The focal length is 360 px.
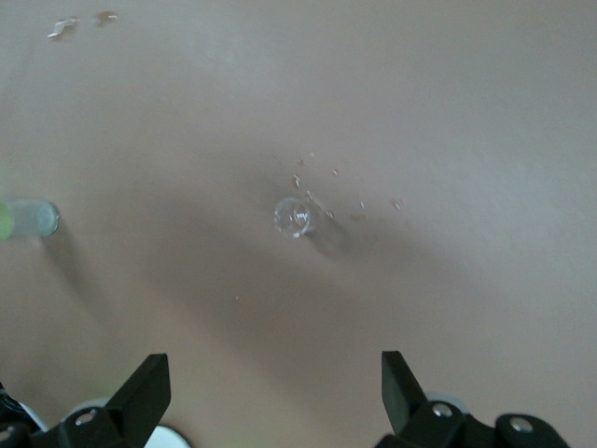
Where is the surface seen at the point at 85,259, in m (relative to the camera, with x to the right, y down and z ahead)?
(-0.415, 0.066, 0.691)

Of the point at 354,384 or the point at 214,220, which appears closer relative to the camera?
the point at 354,384

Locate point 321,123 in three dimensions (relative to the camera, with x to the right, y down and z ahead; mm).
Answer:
(30, -146, 516)

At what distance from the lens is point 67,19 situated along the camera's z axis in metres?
0.67

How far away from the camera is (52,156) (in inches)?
27.72

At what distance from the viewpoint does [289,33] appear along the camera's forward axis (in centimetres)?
52.3

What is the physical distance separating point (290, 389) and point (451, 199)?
1.219ft

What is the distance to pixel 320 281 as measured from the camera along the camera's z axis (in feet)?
1.75

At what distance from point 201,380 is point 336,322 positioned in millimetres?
271

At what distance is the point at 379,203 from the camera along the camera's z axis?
19.57 inches

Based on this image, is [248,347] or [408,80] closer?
[408,80]

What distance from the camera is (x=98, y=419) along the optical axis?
0.10 meters

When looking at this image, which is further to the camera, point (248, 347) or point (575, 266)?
point (248, 347)

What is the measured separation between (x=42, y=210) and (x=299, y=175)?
1.706 ft

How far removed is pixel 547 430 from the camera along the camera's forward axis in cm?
9.4

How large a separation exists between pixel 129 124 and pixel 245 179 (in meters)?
0.25

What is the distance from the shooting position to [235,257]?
1.894 feet

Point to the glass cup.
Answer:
(295, 217)
